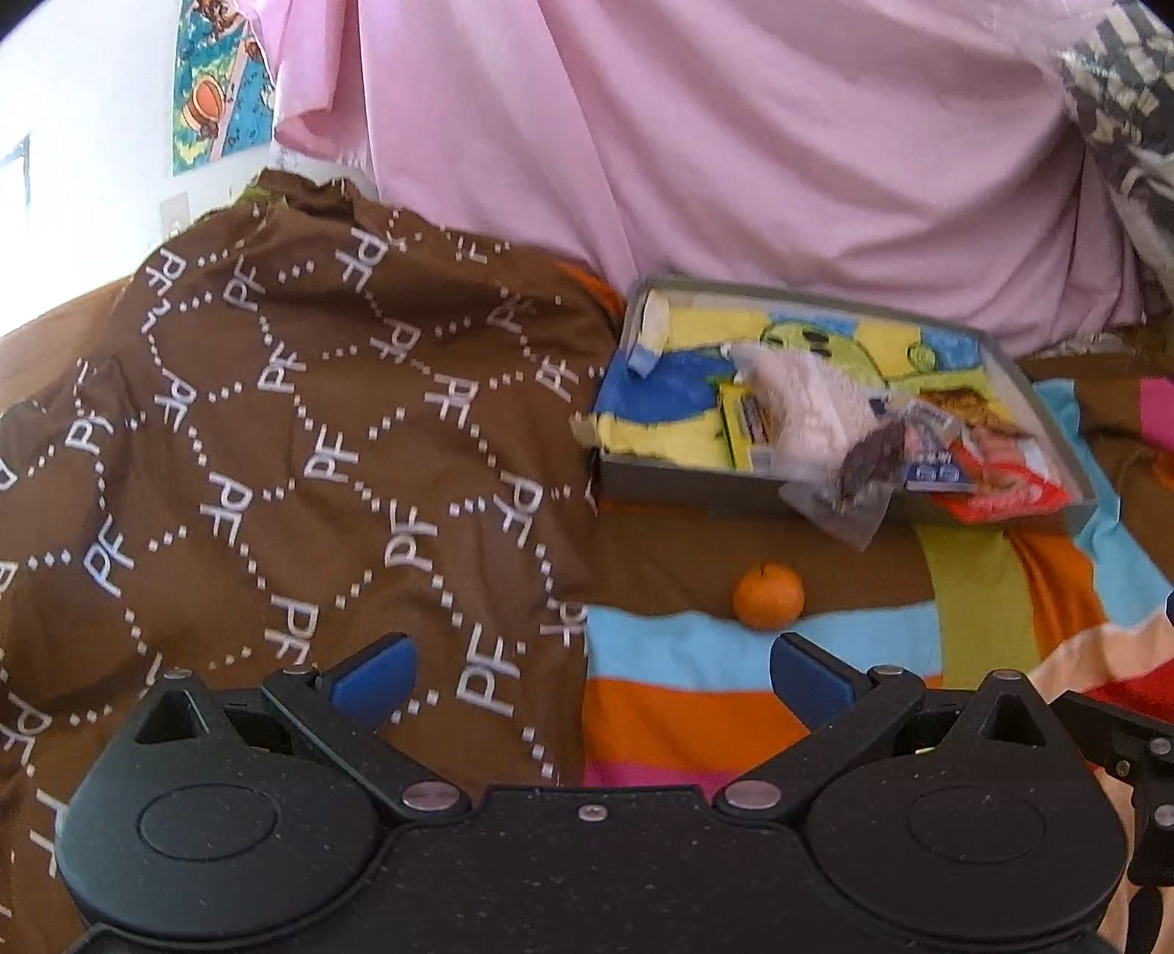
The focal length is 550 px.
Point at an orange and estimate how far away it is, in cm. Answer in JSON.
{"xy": [768, 594], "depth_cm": 26.4}
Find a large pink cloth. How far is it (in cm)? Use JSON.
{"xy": [866, 150], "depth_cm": 38.3}
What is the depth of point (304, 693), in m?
0.09
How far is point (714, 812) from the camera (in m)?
0.06
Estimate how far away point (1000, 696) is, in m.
0.08
